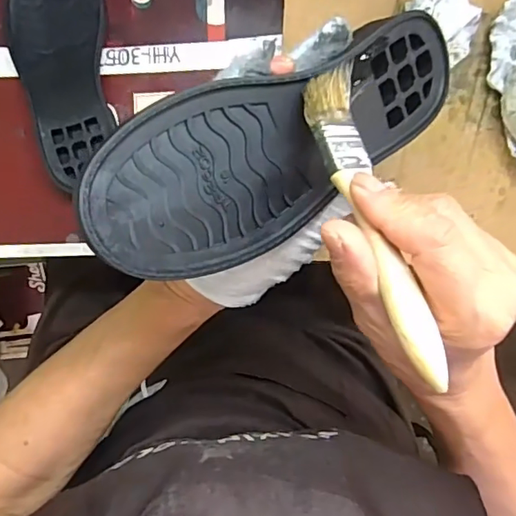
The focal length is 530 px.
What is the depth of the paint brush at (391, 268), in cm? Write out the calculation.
Edge pixels: (333, 68), (437, 393)
Physical size across the line of sight ≈ 14.5 cm
Apparent size = sqrt((437 - 333)^2 + (393 - 68)^2) = 341 px
Depth = focal length * physical size / apparent size = 530 * 14.5 / 341 = 22.5 cm
